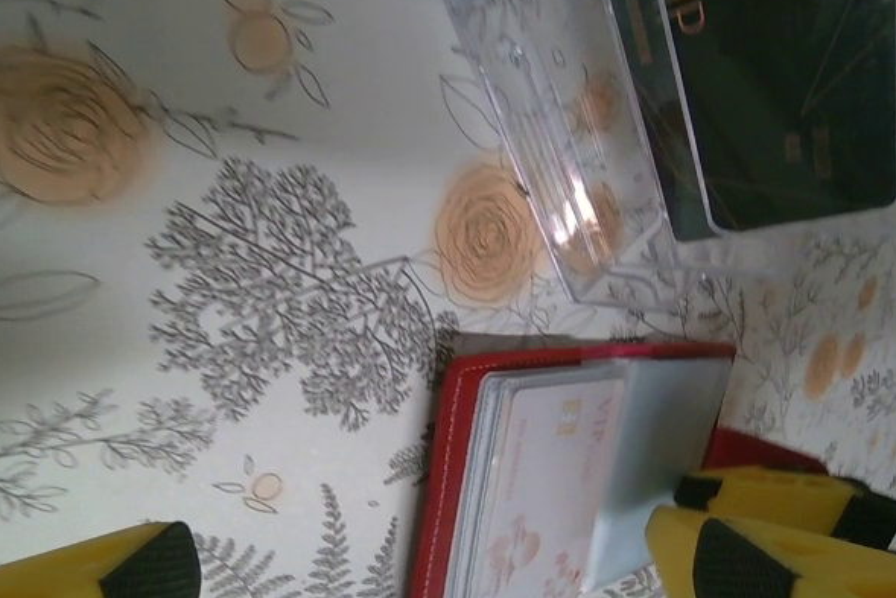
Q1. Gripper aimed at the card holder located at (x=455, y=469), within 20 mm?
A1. no

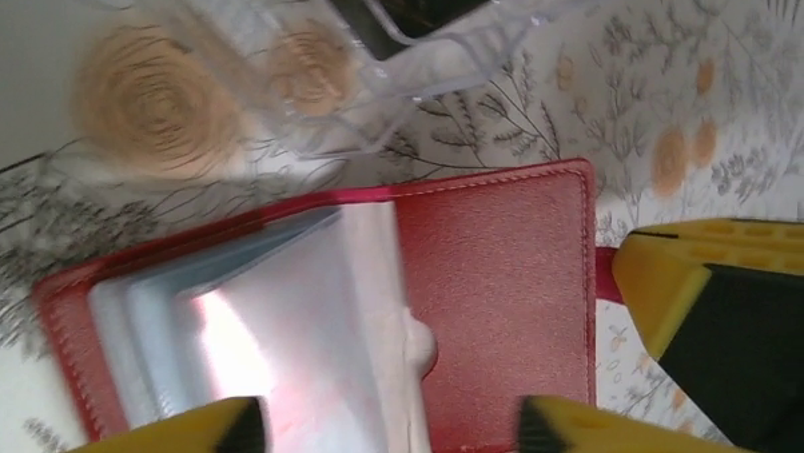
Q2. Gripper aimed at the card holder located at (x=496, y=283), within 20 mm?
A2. no

